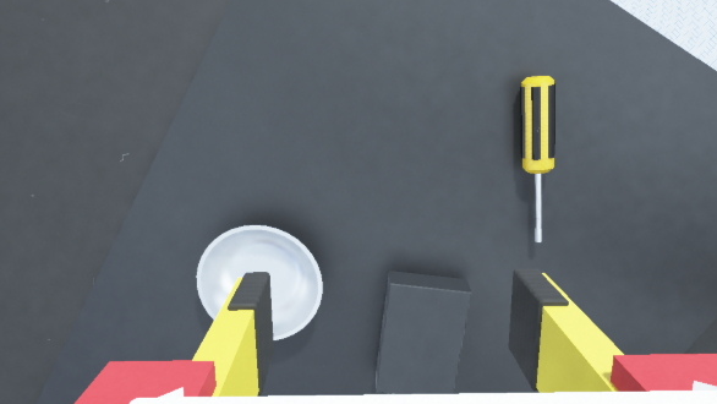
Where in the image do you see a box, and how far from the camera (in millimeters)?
[421, 333], 365 millimeters

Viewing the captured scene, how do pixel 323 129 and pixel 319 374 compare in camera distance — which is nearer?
pixel 323 129

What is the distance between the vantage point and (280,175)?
358 mm

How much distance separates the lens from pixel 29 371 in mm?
413

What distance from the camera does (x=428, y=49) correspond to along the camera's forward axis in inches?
13.03

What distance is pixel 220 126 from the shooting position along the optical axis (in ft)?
1.15

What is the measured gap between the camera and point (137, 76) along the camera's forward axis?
34.3 centimetres

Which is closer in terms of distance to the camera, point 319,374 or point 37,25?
point 37,25

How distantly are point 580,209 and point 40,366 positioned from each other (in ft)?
1.43

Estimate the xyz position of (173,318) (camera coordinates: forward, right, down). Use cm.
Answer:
(39.4, -14.3, 9.0)

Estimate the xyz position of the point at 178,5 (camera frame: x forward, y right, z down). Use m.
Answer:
(0.329, -0.118, -0.128)

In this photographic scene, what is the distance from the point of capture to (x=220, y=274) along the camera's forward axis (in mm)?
373

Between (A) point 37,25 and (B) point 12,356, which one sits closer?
(A) point 37,25

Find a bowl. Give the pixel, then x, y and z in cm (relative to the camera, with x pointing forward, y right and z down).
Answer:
[272,257], at (37.2, -6.3, 4.1)

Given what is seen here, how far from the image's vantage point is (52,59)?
13.44 inches

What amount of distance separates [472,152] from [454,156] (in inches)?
0.50

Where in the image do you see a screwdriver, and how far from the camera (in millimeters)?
(537, 135), 323 millimeters

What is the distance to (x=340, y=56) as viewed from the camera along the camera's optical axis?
33.4 centimetres

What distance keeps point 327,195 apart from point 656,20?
44.19 inches
